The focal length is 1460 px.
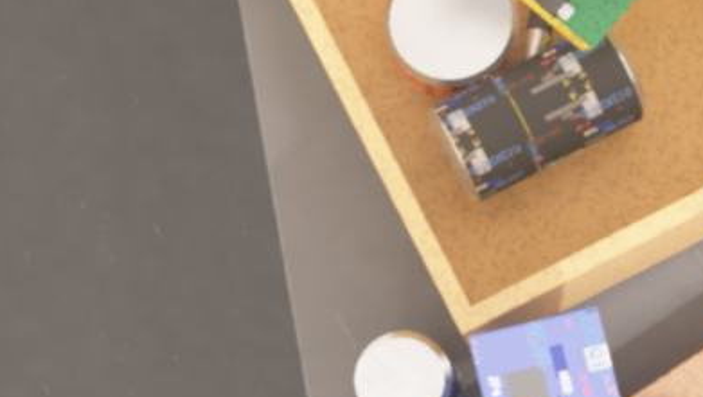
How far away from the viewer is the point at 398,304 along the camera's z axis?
0.932 m

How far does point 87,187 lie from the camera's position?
1.861 m

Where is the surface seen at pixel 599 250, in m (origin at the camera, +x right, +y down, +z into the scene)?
(0.128, 0.027, 0.754)

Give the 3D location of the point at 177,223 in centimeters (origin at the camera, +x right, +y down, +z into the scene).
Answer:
(-21.8, 3.2, 183.9)

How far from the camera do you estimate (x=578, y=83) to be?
2.864 ft

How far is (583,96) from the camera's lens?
0.873 meters

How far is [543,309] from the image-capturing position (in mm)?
848

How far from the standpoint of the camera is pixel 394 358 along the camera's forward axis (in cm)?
79.3

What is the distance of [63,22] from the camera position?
1.903 m

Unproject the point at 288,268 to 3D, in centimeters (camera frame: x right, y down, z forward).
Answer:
(-4.1, 4.5, 94.5)

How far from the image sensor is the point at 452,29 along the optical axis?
92.0cm

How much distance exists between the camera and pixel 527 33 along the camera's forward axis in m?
0.940
